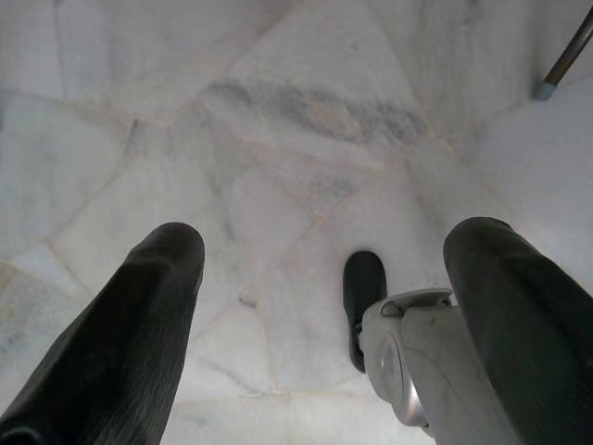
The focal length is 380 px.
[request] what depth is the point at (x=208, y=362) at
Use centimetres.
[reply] Around 61.9 centimetres.
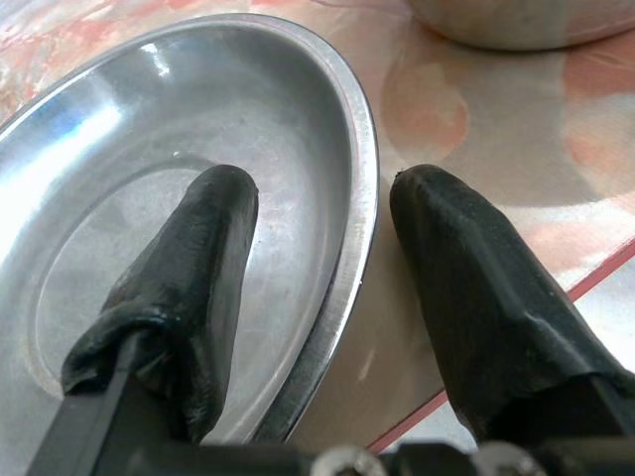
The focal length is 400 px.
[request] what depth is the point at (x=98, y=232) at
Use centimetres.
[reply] Around 16.1 centimetres.
